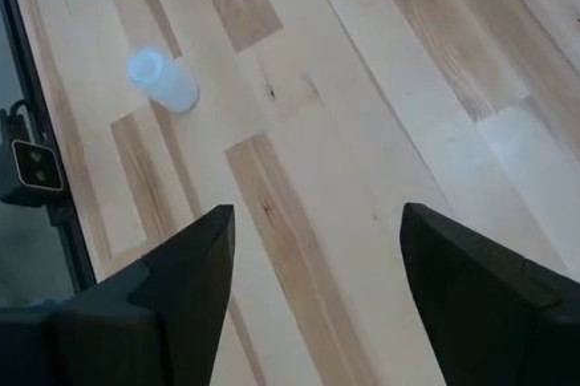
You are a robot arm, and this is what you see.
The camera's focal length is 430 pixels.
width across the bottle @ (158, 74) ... 0.032 m
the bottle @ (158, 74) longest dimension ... 0.063 m
